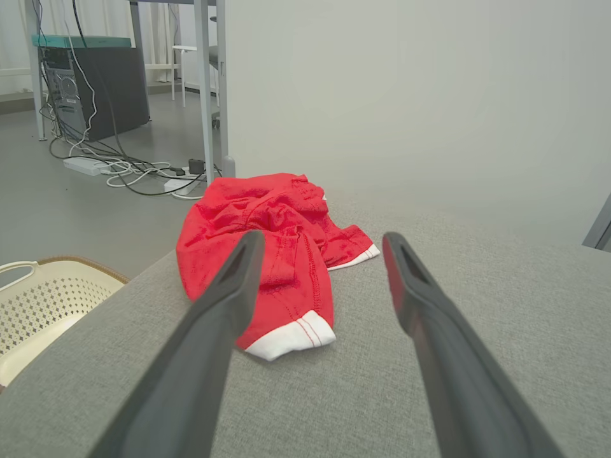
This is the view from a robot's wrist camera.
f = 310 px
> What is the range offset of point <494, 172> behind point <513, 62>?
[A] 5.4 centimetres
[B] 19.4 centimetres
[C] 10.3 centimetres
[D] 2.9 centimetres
[C]
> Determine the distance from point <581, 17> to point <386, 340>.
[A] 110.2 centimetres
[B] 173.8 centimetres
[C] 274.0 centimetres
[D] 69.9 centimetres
[D]
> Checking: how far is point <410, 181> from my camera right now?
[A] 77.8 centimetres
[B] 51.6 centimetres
[A]
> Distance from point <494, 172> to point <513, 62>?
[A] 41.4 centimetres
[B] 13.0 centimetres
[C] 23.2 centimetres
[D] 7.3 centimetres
[C]
